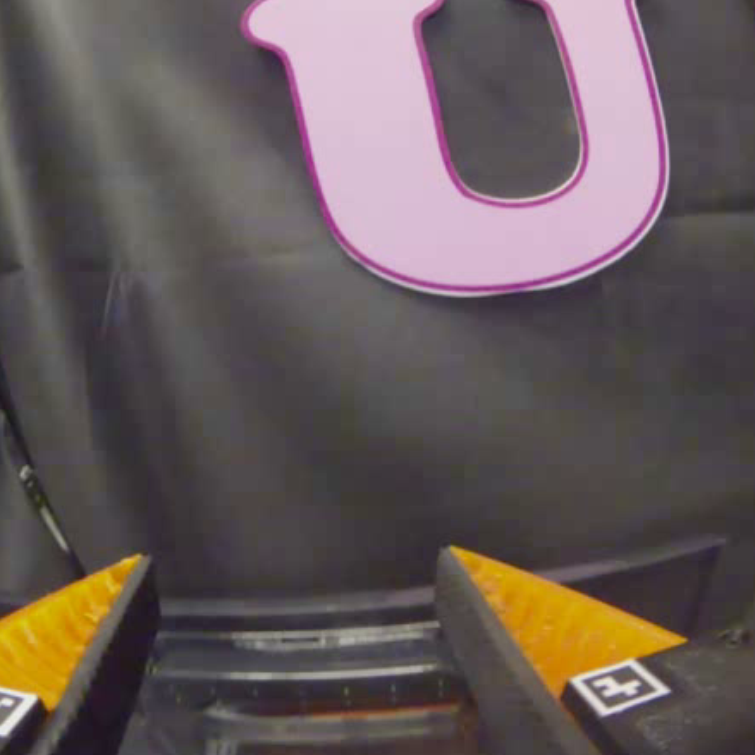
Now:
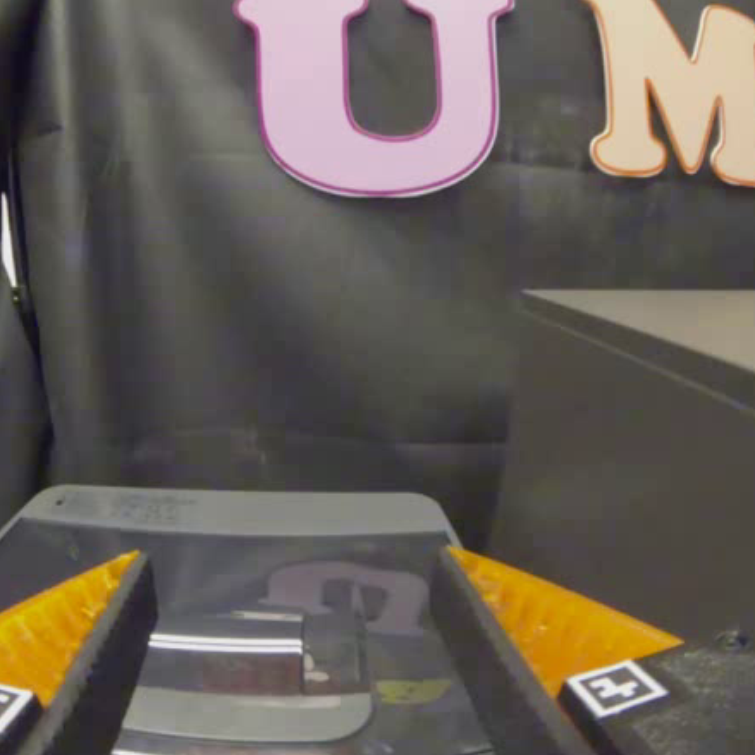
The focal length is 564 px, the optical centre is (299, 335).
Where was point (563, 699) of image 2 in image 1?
on the gripper
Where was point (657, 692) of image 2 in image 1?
on the gripper
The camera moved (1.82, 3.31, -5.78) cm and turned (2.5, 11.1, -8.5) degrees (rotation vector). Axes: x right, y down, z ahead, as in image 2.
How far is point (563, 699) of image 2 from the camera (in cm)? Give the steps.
In image 1: it moves with the camera, so can't triangulate
Estimated depth ≈ 6.8 cm
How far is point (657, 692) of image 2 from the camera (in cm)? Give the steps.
In image 1: it moves with the camera, so can't triangulate
Estimated depth ≈ 5.9 cm
